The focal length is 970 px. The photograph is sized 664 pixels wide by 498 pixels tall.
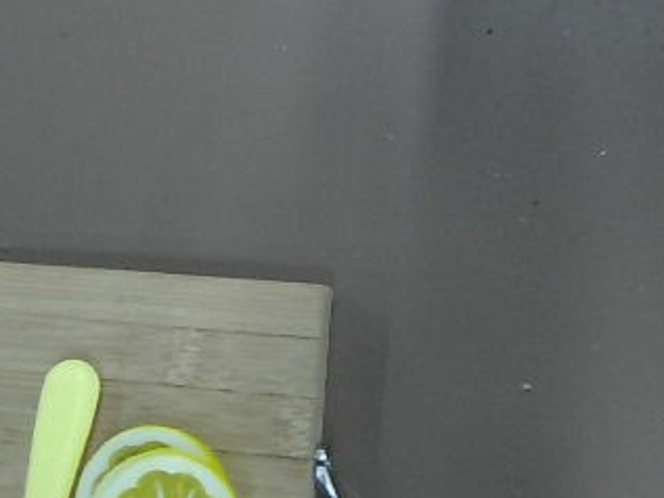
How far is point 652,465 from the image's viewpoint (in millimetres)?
365

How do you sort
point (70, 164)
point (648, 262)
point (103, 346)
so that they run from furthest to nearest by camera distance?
1. point (70, 164)
2. point (103, 346)
3. point (648, 262)

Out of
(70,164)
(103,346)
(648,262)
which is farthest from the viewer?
(70,164)

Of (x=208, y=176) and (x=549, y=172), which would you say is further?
(x=208, y=176)

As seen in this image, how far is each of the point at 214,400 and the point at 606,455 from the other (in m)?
0.151

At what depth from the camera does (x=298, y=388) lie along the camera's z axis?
1.244 ft

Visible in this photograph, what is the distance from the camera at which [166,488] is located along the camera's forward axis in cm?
37.1

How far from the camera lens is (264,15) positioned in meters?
0.412

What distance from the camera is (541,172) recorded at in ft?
1.254

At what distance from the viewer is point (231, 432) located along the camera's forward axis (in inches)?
15.10

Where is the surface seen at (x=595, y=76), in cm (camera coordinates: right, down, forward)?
(10.7, -7.0, 38.0)

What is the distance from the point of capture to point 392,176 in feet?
1.295

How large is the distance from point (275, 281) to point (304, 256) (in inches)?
0.78

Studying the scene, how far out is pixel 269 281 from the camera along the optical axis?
38.6cm

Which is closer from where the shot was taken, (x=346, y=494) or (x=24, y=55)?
(x=346, y=494)

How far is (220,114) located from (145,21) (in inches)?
2.16

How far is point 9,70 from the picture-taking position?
434mm

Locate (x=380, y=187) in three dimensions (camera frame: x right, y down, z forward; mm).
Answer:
(20, -25, 396)

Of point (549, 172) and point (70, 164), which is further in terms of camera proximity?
point (70, 164)

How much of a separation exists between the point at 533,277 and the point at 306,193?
0.323 ft

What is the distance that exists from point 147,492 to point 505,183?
7.02 inches

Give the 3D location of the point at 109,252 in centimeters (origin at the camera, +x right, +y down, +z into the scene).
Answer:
(-9.2, 0.1, 41.7)

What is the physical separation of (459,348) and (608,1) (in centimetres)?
15.4
